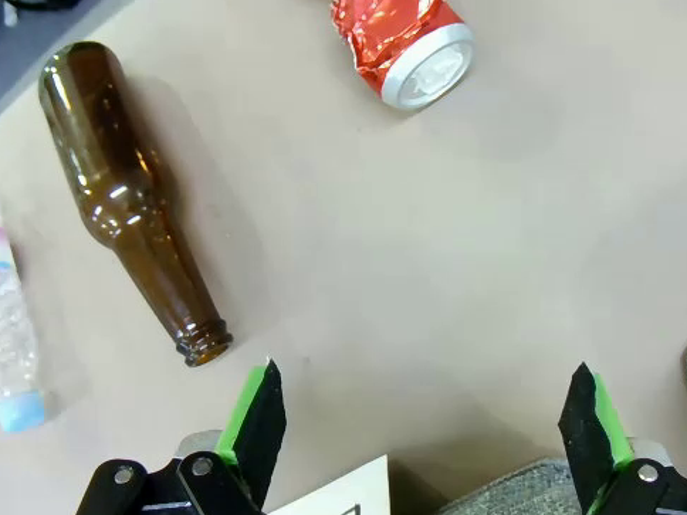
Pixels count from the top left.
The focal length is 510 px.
Input: depth from camera for the brown bottle at x=131, y=193
[cm] Digits only.
Output: 23.1
Input: Can you tell if the red can at x=378, y=3 is closer to the camera than pixel x=105, y=257? (yes/no)
Output: yes
Input: I want to know how far pixel x=83, y=156 is from the camera. [cm] Digits only.
Output: 23.2
